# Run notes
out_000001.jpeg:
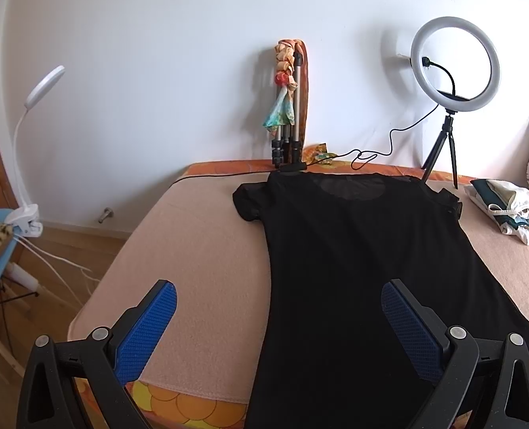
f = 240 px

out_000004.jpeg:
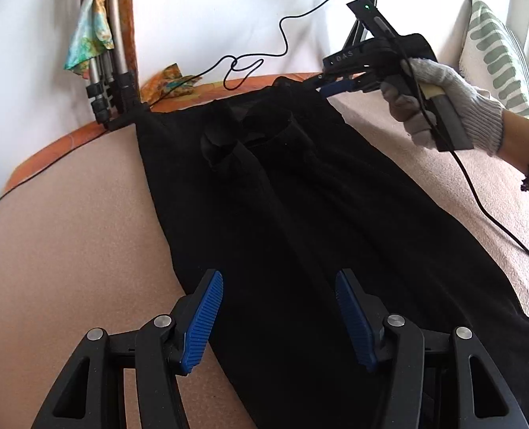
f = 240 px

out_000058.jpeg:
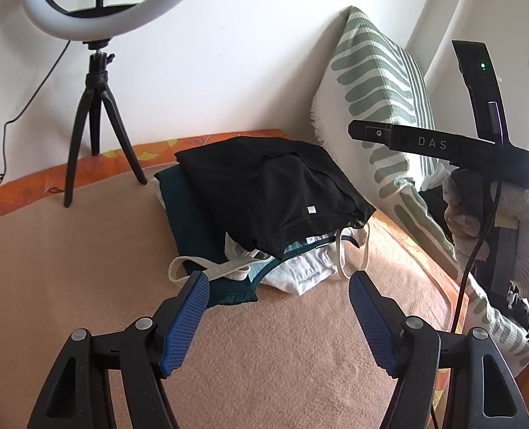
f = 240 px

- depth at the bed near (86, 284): 20.7 cm
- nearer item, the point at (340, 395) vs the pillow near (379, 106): the point at (340, 395)
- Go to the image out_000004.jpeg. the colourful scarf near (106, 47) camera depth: 21.7 cm
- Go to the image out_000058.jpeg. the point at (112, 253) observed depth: 24.6 cm
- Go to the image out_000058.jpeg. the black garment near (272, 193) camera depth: 26.2 cm
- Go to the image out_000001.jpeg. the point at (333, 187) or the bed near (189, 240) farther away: the point at (333, 187)
